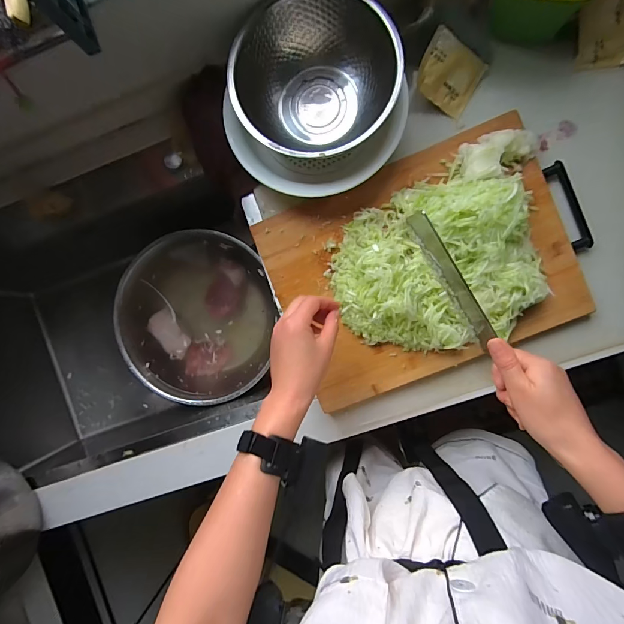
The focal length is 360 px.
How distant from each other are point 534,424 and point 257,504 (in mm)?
268

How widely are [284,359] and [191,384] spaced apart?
37.1cm

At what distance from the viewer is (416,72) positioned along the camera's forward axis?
49.5cm

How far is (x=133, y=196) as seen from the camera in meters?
0.651

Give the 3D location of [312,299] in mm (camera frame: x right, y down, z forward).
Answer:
(0, -13, 406)

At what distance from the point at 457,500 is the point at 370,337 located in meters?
0.224

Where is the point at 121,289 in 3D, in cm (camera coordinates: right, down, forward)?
(-34.5, -4.0, 66.4)

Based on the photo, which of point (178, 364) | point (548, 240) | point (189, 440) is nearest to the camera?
point (548, 240)

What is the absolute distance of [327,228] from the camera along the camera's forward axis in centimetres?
51.6

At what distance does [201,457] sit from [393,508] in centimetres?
30.4

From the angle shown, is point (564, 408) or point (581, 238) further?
point (581, 238)

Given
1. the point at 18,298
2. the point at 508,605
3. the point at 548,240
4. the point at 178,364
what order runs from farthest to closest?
the point at 18,298
the point at 178,364
the point at 548,240
the point at 508,605

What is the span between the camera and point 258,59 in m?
0.483

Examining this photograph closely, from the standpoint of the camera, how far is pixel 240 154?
0.498 metres

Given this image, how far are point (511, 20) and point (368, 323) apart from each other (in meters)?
0.453

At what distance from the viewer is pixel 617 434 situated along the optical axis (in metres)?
1.285

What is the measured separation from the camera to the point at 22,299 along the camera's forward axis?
2.548 feet

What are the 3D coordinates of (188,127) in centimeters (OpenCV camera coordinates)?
(-17.5, -26.1, 52.7)

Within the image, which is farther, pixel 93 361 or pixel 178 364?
pixel 93 361

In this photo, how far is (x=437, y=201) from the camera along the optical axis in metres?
0.478

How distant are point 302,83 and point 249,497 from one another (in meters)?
0.528

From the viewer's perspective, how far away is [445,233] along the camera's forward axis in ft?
1.551

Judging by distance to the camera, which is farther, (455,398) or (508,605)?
(455,398)
